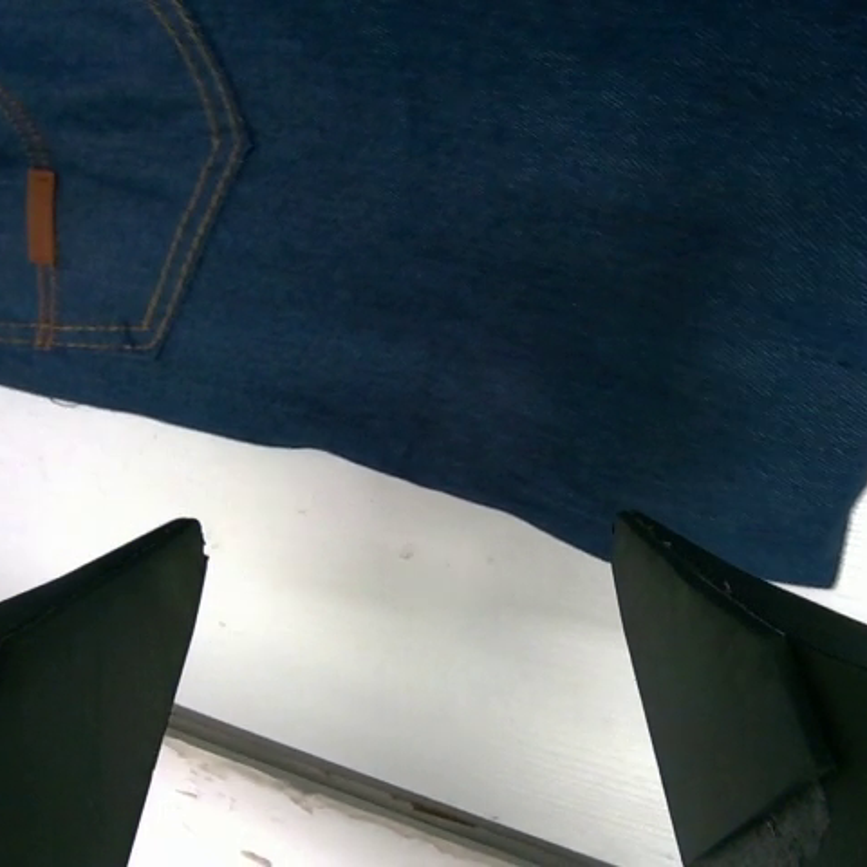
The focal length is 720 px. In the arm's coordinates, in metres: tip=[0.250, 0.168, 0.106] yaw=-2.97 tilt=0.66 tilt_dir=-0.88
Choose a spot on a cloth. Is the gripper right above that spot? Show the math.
Cloth: pixel (562, 262)
Going straight down, the gripper lands at: (490, 443)
Error right in the picture ≈ 0.020 m
Error up in the picture ≈ 0.051 m
Picture right, in the arm's axes = (cos(yaw), sin(yaw)) = (cos(-2.97), sin(-2.97)) = (-0.985, -0.171)
Picture up, in the arm's axes = (-sin(yaw), cos(yaw)) = (0.171, -0.985)
Move = error right × picture right + error up × picture up = 0.020 × (-0.985, -0.171) + 0.051 × (0.171, -0.985) = (-0.011, -0.054) m
Goal = tip + move = (0.250, 0.168) + (-0.011, -0.054) = (0.239, 0.114) m
Length of the move = √((-0.011)² + (-0.054)²) = 0.055 m
Lined up (within 0.02 m)? 0.055 ≥ 0.02, so no
